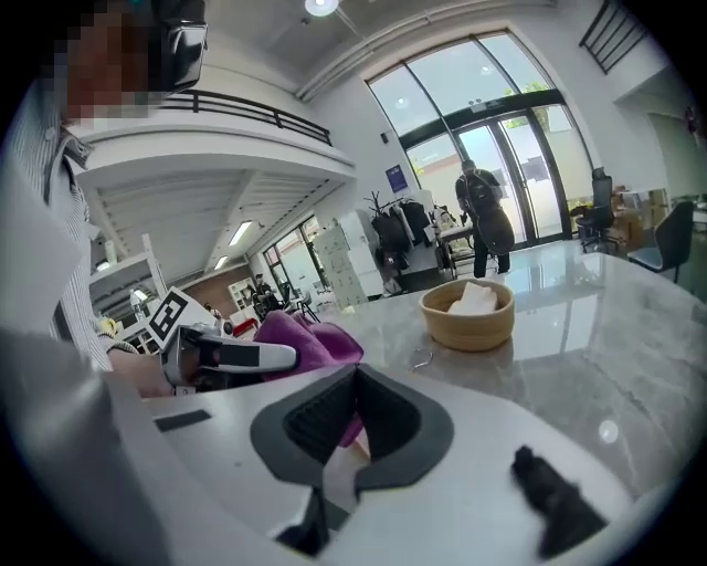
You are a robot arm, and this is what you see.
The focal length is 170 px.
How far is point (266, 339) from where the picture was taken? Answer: It's roughly 15.6 centimetres from the lens.
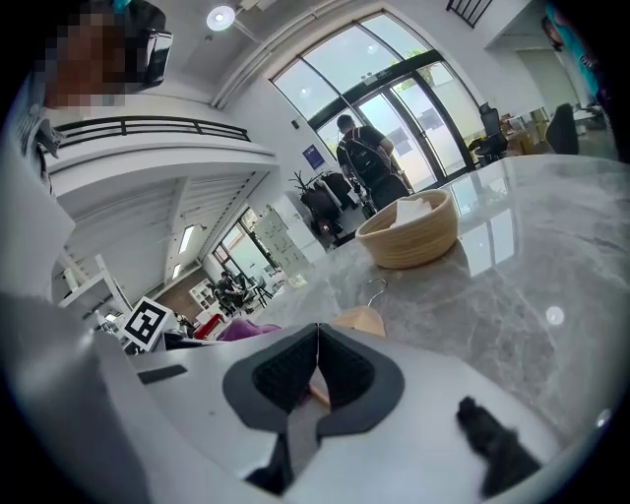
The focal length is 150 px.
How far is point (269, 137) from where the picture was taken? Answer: It's roughly 285.5 centimetres from the lens.
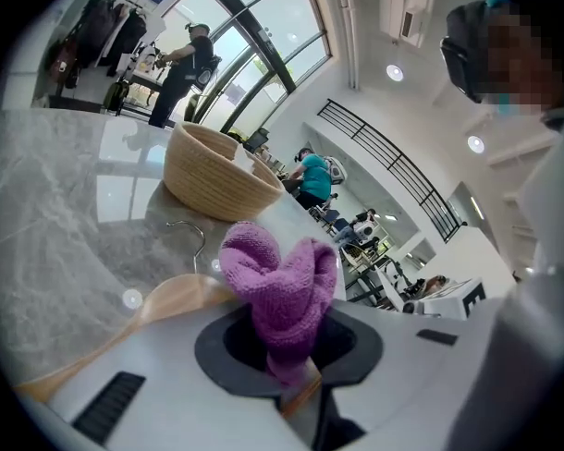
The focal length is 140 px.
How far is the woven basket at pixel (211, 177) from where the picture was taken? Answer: It's roughly 15.7 centimetres from the lens.
